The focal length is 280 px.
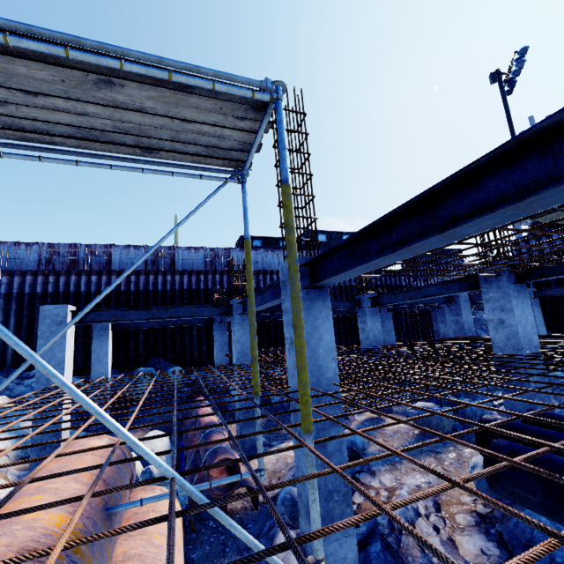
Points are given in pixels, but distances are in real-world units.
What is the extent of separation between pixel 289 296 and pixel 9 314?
17680 millimetres

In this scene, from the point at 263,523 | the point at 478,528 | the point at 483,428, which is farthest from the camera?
the point at 263,523

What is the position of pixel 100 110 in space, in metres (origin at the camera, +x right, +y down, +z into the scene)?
(-1.80, -1.71, 2.81)

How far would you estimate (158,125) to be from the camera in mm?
3059

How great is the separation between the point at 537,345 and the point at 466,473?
3074 millimetres

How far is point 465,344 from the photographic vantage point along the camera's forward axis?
29.9ft

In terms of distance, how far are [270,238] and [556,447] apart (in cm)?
2769

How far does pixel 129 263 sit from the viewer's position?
63.3 ft

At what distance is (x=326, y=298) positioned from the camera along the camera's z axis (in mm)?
4496

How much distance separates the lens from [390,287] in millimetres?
23641

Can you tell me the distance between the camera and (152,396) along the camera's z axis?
4645 mm

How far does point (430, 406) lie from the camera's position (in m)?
8.91

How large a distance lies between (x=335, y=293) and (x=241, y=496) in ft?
67.3

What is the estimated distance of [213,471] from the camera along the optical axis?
21.6 feet

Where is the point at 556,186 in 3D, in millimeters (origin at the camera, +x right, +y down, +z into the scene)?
(1404, -489, 1442)

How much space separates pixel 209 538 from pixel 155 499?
3.29m

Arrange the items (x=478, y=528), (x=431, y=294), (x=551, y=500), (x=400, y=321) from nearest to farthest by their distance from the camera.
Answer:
(x=551, y=500), (x=478, y=528), (x=431, y=294), (x=400, y=321)

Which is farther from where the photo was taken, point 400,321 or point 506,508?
point 400,321

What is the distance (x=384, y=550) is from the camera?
13.5 feet

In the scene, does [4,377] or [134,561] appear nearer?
[134,561]

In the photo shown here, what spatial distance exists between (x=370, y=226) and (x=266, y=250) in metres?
20.3

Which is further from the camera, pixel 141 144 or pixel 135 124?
pixel 141 144

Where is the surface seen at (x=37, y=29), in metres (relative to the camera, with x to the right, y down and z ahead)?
(-1.74, -1.80, 2.01)
